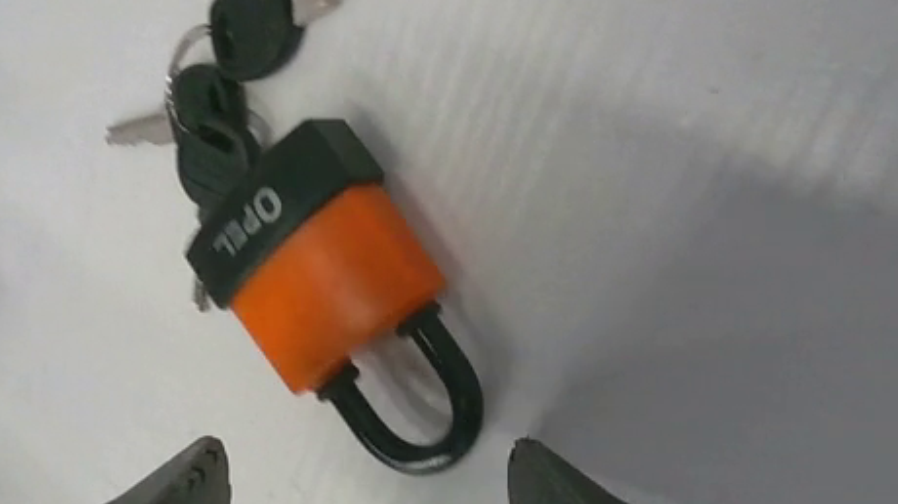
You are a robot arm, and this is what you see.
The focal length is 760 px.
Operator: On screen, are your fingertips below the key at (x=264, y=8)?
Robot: Yes.
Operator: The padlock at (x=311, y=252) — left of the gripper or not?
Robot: yes
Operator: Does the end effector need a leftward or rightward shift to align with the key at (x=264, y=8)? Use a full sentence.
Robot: In this image, the key at (x=264, y=8) sits on the gripper's left.
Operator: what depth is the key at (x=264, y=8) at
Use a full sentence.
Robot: The key at (x=264, y=8) has a depth from the camera of 16.1cm.
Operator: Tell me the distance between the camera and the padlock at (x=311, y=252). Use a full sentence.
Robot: The padlock at (x=311, y=252) appears at a camera distance of 14.8cm.
